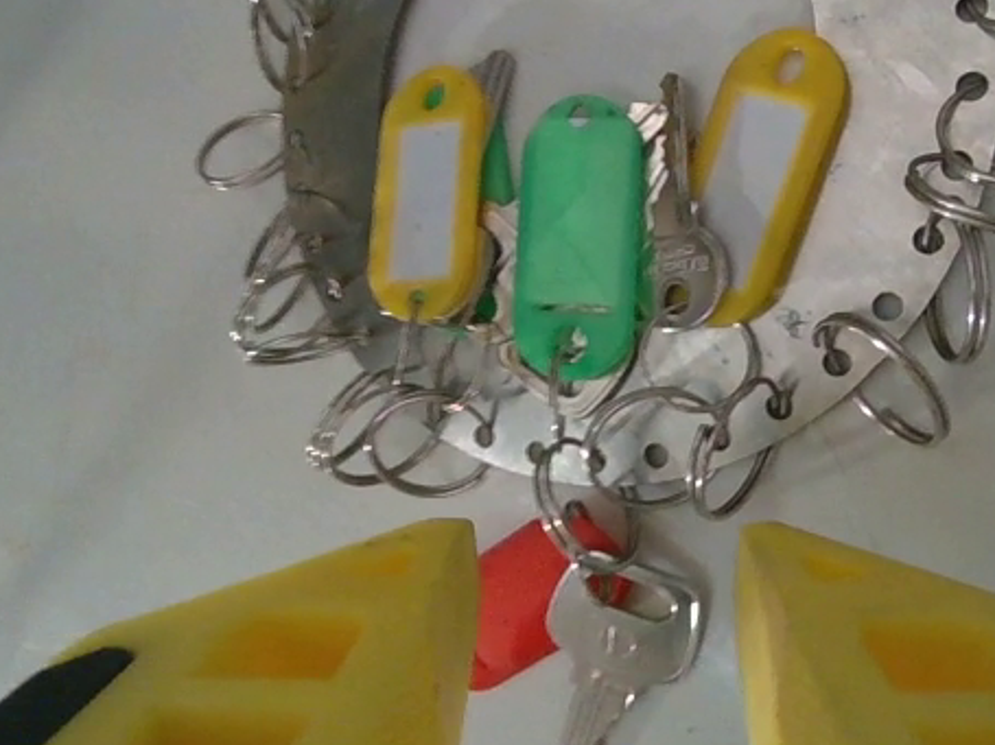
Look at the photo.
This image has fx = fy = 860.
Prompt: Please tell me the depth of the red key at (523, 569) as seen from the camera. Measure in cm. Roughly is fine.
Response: Looks like 15 cm.

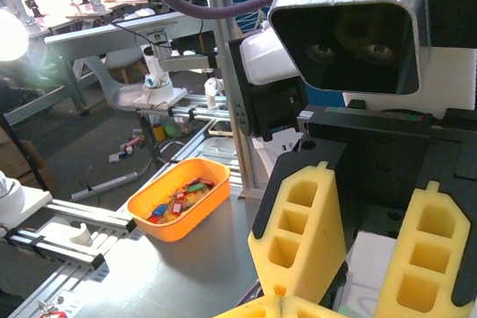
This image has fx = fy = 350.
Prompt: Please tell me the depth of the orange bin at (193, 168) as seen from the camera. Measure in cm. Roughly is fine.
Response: Looks like 92 cm.

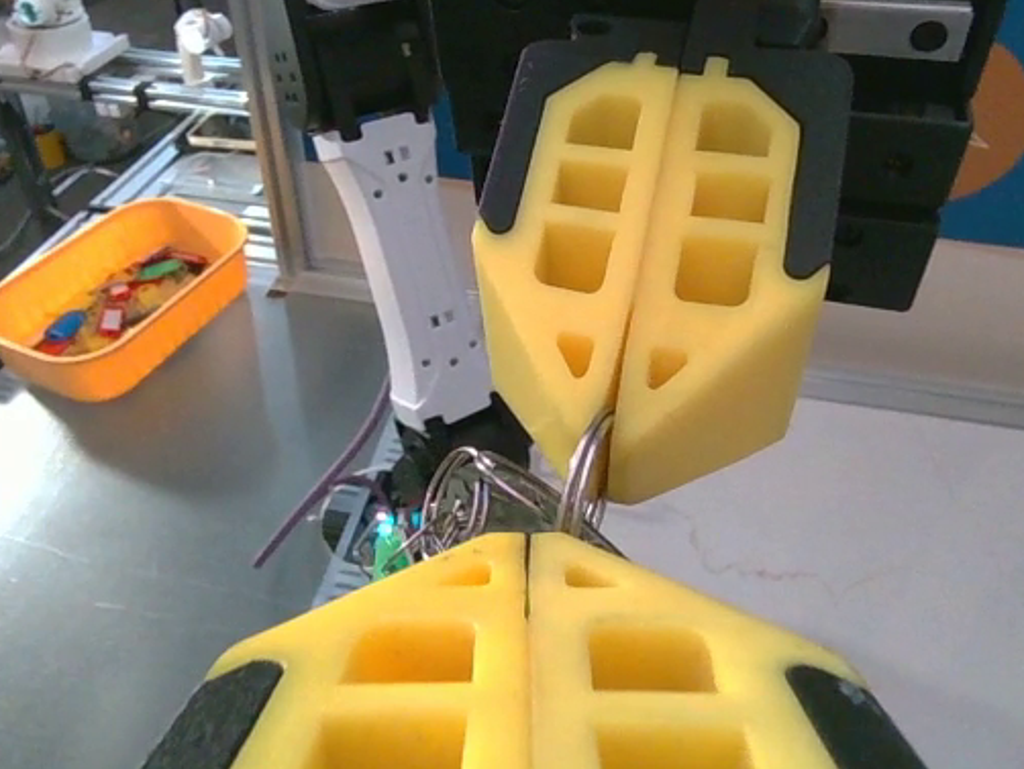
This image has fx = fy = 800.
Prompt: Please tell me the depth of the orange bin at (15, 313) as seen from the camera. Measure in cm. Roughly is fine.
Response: Looks like 75 cm.

